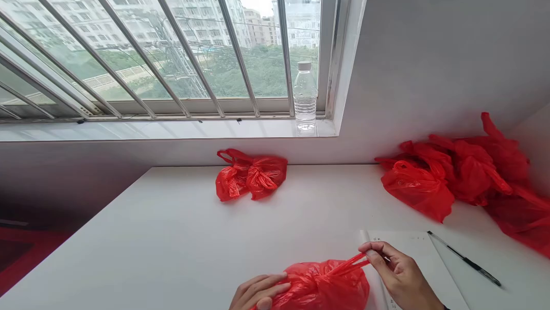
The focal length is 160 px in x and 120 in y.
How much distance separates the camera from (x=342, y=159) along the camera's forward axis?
58.7cm

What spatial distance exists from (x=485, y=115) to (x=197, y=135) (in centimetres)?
94.4

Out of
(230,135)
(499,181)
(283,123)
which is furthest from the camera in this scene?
(230,135)

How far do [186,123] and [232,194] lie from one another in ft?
1.468

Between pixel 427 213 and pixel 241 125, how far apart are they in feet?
2.341

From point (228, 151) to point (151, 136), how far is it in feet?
1.430

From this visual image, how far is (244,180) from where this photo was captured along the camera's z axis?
21.19 inches

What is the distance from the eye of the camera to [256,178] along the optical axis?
51.4cm

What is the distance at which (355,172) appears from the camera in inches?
21.60

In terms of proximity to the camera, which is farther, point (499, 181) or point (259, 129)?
point (259, 129)

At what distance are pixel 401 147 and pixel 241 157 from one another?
0.548m

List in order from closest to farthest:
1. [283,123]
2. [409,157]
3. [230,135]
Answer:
[409,157] < [283,123] < [230,135]

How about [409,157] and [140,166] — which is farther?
[140,166]

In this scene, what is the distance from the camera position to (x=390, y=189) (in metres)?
0.437

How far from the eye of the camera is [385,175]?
0.465 metres

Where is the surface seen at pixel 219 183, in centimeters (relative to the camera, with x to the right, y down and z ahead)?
(-16.0, 11.3, 51.9)

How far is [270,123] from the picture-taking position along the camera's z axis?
65.2 cm

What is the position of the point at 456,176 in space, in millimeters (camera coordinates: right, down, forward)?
(506, 79, 365)

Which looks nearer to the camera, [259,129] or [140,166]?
[259,129]

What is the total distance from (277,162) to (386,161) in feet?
1.264

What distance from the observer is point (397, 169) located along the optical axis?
37.3 centimetres

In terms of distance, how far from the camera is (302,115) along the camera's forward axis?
1.621 feet

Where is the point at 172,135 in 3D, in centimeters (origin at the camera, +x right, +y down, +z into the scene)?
(-42.0, -10.7, 79.0)
